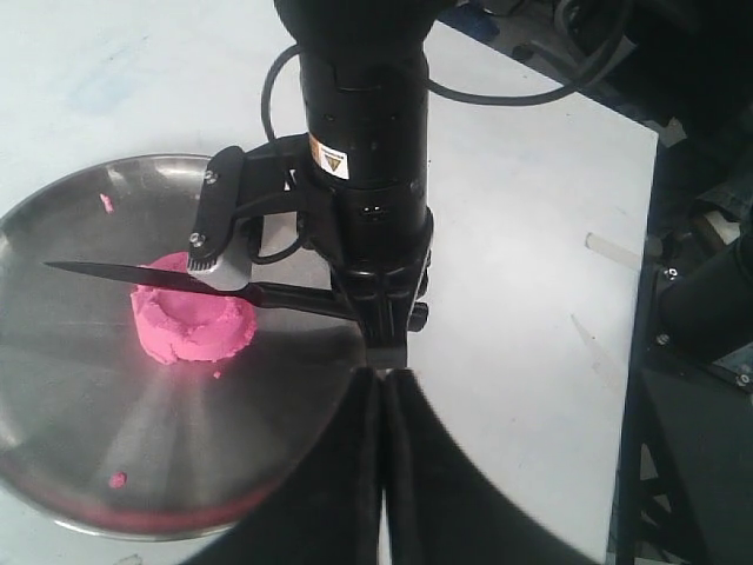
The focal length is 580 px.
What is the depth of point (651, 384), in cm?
44.7
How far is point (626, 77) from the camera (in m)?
1.348
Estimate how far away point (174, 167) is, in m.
0.437
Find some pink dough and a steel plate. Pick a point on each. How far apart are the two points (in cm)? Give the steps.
Pink dough: pixel (194, 321), depth ≈ 34.7 cm
Steel plate: pixel (71, 412), depth ≈ 32.8 cm
Gap across the image ≈ 7.9 cm
Depth gap = 34.7 - 32.8 = 1.9 cm
Straight-line distance = sqrt(gap across the image^2 + depth gap^2) = sqrt(7.9^2 + 1.9^2) = 8.1 cm
